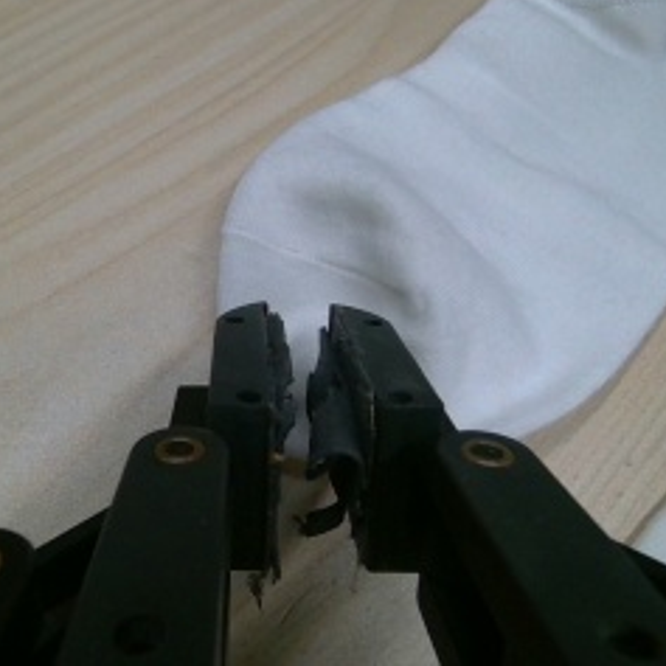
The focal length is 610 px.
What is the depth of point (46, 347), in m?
0.116
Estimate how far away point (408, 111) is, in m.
0.145
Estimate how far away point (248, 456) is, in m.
0.073
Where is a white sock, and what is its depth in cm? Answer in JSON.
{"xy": [498, 203], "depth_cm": 13.0}
